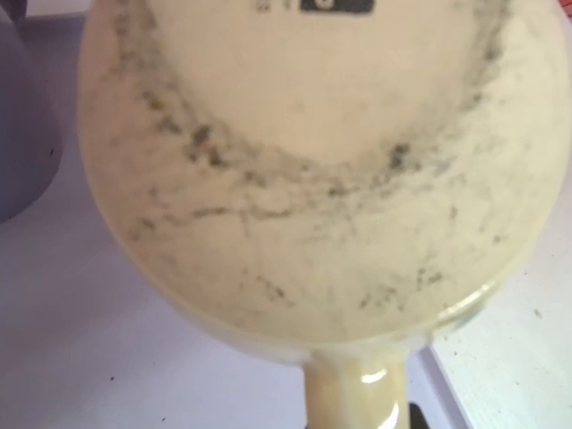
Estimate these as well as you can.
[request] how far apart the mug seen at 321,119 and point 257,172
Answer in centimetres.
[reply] Around 1.0cm.
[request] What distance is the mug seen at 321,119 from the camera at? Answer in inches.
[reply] Around 2.0in.
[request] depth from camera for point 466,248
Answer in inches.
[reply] Around 1.9in.
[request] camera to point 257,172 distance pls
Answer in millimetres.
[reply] Point 257,172 sits about 50mm away.
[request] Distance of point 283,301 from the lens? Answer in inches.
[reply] 2.0in.
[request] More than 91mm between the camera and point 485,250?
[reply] No
